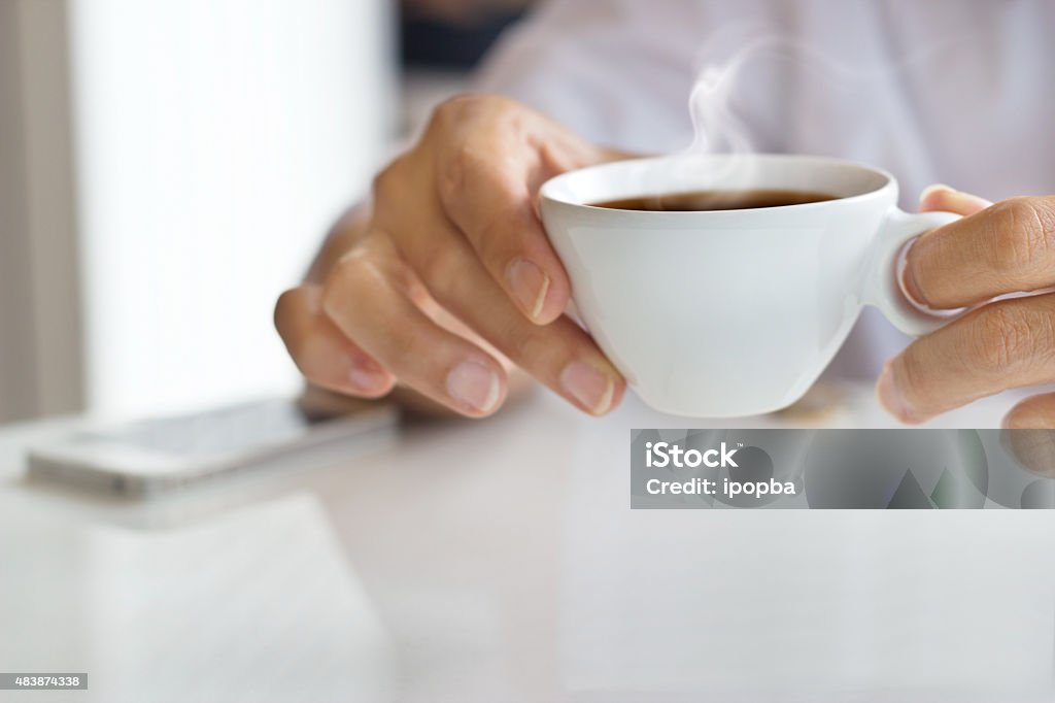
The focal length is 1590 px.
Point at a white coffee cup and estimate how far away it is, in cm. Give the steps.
Location: (730, 274)
Edges: (569, 274), (955, 218)
Span in the image = sqrt((955 - 569)^2 + (274 - 218)^2) = 390 px
True span ≈ 9.0 cm
Distance from the camera = focal length * true span / span in the image = 1590 * 9.0 / 390 = 36.7 cm
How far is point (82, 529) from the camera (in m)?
0.520
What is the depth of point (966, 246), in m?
0.370
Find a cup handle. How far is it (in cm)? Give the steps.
Location: (892, 268)
Edges: (903, 210), (904, 332)
Span in the image = sqrt((904 - 903)^2 + (332 - 210)^2) = 122 px
True span ≈ 2.8 cm
Distance from the camera = focal length * true span / span in the image = 1590 * 2.8 / 122 = 36.5 cm
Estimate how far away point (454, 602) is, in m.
0.455
